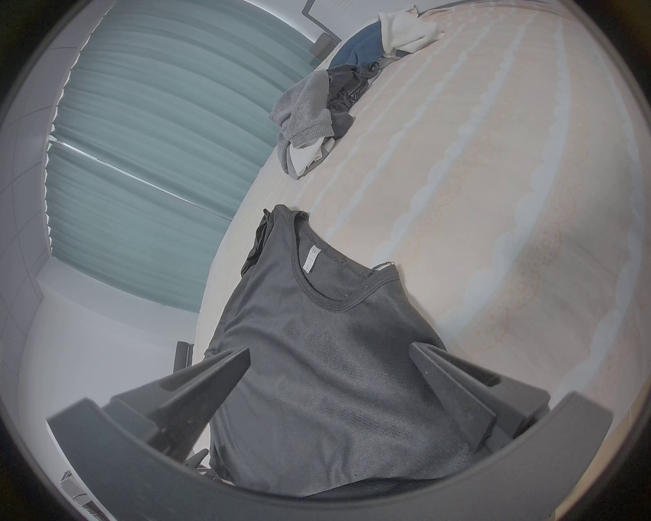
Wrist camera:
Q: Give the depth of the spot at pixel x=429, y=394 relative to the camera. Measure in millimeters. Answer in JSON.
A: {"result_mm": 79}
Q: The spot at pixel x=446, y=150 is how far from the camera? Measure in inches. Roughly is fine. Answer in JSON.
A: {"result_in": 5}
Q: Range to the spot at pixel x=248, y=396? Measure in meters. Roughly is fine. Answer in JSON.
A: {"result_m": 0.21}
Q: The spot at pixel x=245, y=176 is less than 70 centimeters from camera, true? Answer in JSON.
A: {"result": false}
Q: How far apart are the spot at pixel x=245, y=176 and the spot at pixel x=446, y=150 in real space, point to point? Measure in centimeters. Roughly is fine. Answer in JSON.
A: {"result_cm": 159}
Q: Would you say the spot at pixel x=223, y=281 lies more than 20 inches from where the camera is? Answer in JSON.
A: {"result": true}
